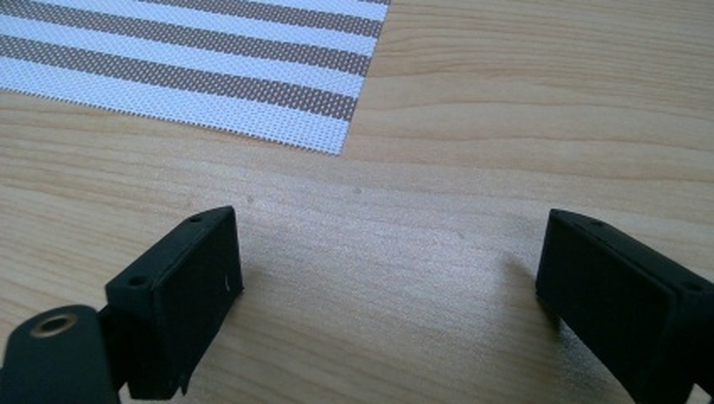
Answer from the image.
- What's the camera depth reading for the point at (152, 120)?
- 130 mm.
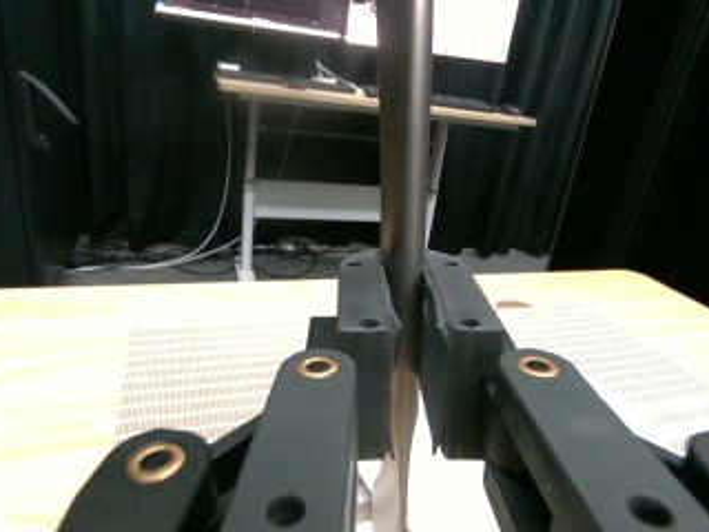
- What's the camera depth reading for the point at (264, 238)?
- 2111 mm.
